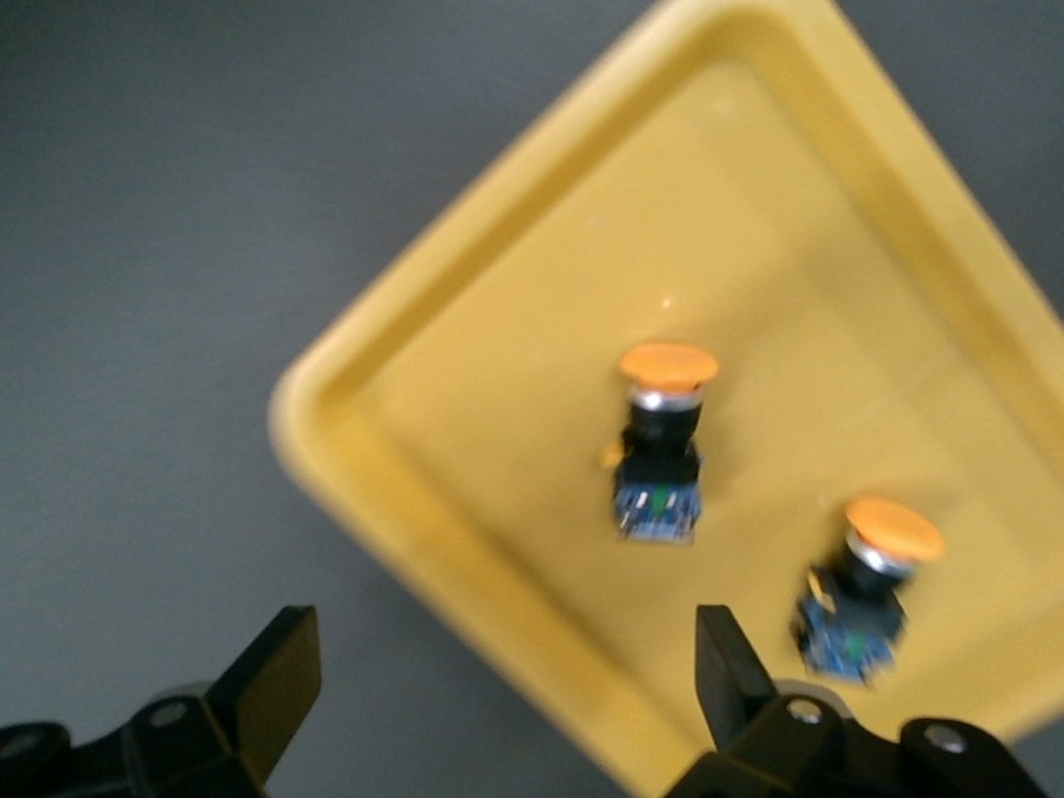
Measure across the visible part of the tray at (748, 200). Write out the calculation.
Real size: about 27.4 cm
Edges: (524, 692), (989, 226)
Size in pixels = sqrt((989 - 524)^2 + (692 - 226)^2) = 658 px
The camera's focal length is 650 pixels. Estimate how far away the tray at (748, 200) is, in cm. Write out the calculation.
Depth = focal length * real size / size in pixels = 650 * 27.4 / 658 = 27.1 cm
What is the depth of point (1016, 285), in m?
0.243
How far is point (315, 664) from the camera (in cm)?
15.0
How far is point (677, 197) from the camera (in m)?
0.265
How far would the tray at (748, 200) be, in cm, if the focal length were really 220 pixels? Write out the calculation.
Depth = focal length * real size / size in pixels = 220 * 27.4 / 658 = 9.2 cm
